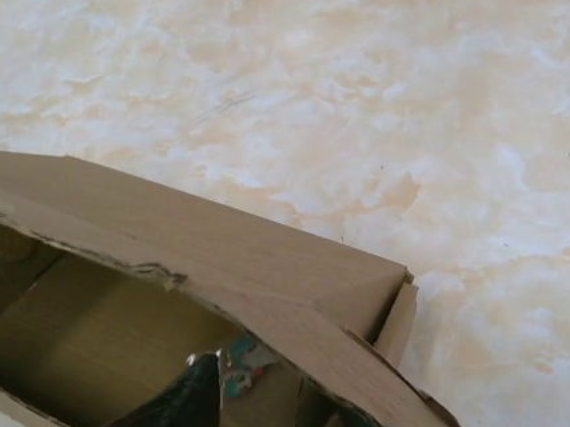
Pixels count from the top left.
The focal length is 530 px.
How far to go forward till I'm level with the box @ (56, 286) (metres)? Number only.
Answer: 0.082
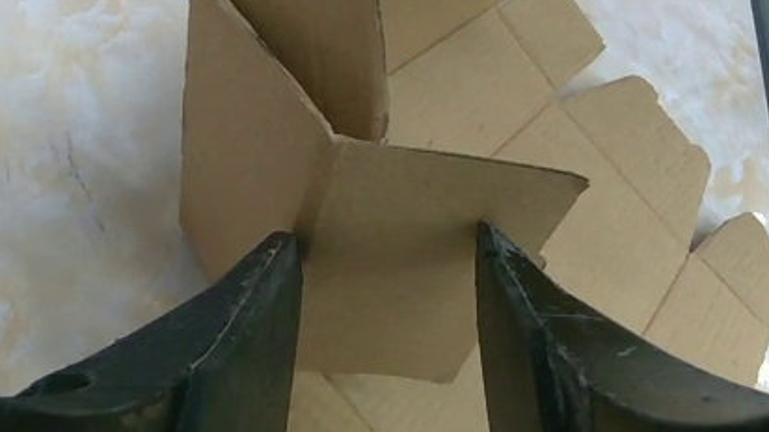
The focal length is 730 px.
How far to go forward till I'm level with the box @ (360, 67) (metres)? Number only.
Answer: 0.015
